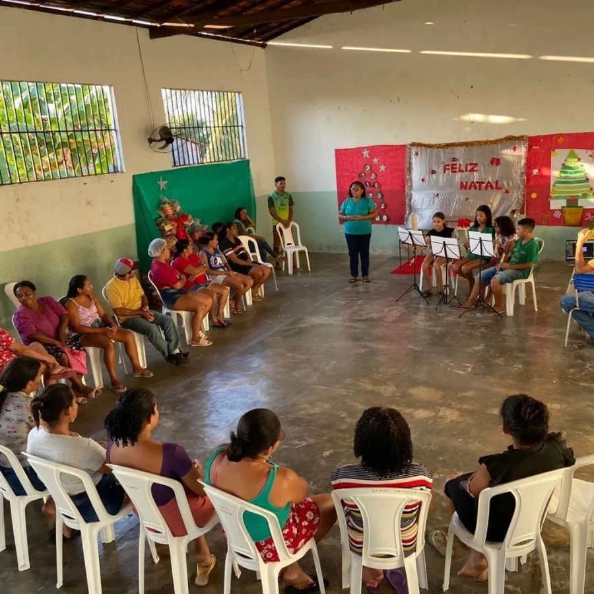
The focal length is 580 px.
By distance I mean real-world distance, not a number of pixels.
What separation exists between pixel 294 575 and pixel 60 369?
261 centimetres

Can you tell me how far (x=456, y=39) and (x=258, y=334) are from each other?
5.00 metres

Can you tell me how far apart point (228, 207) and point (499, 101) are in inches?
159

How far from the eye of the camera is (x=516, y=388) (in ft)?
13.8

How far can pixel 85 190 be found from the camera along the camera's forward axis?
21.1 ft

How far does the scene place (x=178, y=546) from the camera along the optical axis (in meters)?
2.32

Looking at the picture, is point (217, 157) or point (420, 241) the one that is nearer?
point (420, 241)

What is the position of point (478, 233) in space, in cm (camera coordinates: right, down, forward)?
(183, -63, 582)

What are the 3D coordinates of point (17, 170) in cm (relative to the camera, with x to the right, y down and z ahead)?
(-276, -125, 573)

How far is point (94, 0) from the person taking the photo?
19.7 feet

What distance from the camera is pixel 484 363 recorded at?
4.71m

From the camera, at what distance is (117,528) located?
2.96 metres

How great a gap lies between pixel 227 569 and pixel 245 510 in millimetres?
407

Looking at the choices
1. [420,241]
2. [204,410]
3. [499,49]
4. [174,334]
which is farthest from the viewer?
[499,49]

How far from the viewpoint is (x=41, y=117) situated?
5.96 meters

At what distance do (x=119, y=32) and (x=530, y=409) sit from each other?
6.43m

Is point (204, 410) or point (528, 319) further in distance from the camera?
point (528, 319)

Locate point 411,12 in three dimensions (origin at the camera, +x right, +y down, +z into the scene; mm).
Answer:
(1570, -3905, 7941)

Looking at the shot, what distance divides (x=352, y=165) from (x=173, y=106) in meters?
2.89

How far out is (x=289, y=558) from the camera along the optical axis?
2.19m

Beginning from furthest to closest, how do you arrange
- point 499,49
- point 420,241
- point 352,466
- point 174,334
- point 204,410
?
point 499,49 → point 420,241 → point 174,334 → point 204,410 → point 352,466

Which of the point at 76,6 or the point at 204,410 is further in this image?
the point at 76,6

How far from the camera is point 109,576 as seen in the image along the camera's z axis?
2609mm
